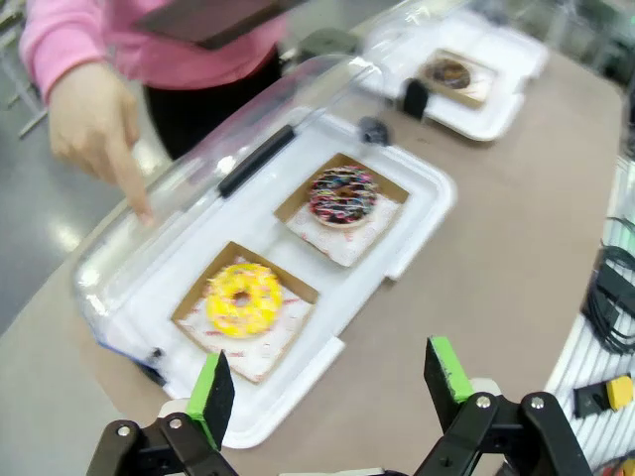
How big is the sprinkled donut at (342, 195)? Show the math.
Real size ≈ 8.8 cm
Opposite edges: (310, 196), (376, 196)
Apparent size = 376 − 310 = 66 px
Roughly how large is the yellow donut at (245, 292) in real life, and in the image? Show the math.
Real size ≈ 9.2 cm
Opposite edges: (206, 300), (282, 300)
Apparent size = 282 − 206 = 76 px
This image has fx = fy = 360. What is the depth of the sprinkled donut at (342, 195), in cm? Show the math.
Distance from the camera = focal length × real size / apparent size = 360 × 8.8 / 66 = 48.0 cm
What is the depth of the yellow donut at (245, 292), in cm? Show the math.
Distance from the camera = focal length × real size / apparent size = 360 × 9.2 / 76 = 43.6 cm
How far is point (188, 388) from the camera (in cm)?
38.5
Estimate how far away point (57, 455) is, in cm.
108.3
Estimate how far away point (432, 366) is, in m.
0.123
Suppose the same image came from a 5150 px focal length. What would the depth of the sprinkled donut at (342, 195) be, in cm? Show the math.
Distance from the camera = focal length × real size / apparent size = 5150 × 8.8 / 66 = 686.7 cm
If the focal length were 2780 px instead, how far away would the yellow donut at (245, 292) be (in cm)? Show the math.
Distance from the camera = focal length × real size / apparent size = 2780 × 9.2 / 76 = 336.5 cm
